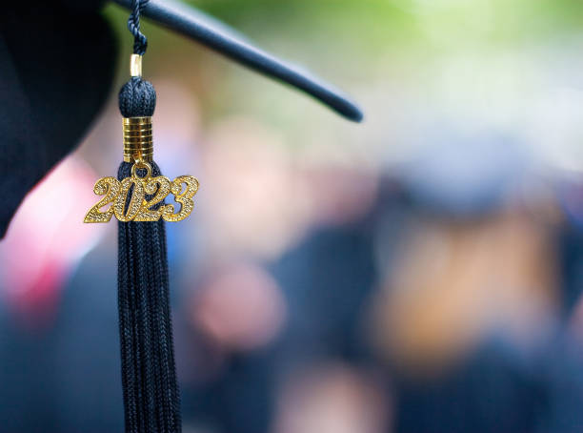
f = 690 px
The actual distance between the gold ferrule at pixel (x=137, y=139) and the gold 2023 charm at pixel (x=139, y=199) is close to 1.7 centimeters.
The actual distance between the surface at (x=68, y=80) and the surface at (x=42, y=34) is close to 1.8 centimeters.
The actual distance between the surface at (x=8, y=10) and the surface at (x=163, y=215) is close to 7.9 centimeters.
